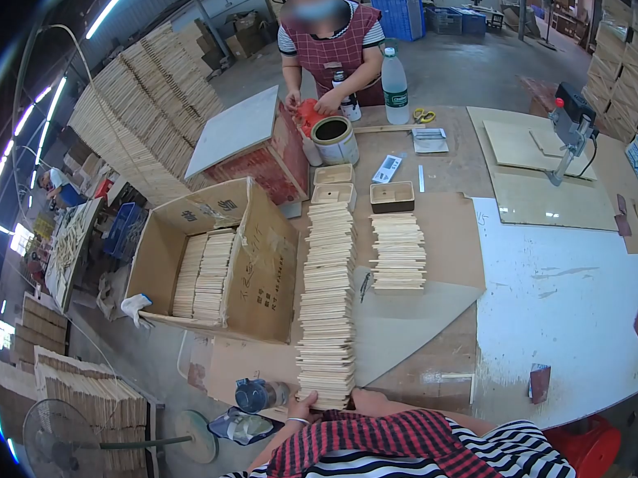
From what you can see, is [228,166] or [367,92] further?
[367,92]

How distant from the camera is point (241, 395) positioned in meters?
0.448

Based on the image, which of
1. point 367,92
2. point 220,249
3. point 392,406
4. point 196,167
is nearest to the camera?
point 392,406

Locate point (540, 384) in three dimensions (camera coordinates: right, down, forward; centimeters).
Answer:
(54.0, 35.8, 35.5)

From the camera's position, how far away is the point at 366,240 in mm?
710

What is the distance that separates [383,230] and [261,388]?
487 mm

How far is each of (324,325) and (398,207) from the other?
39.7 cm

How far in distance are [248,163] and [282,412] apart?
2.299ft

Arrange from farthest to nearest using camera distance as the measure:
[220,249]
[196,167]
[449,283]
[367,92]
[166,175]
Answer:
[166,175]
[367,92]
[220,249]
[196,167]
[449,283]

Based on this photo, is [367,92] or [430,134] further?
[367,92]

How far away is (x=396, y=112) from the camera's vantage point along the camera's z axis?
2.874ft

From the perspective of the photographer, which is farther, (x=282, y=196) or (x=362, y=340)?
(x=282, y=196)

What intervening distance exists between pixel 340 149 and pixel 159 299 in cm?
75.9

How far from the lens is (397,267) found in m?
0.583

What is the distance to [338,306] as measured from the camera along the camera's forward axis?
0.585 meters

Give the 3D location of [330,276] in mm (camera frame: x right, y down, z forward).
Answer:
(30, 95, 632)

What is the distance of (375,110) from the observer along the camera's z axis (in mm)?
944

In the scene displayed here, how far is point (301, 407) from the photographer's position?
0.456 m

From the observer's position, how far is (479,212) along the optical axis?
2.064 feet

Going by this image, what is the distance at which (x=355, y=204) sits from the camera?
2.551ft

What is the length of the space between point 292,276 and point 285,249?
0.082m

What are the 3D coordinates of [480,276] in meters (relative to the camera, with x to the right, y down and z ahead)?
(0.419, 0.095, 0.552)

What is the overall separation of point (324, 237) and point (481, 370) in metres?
0.545
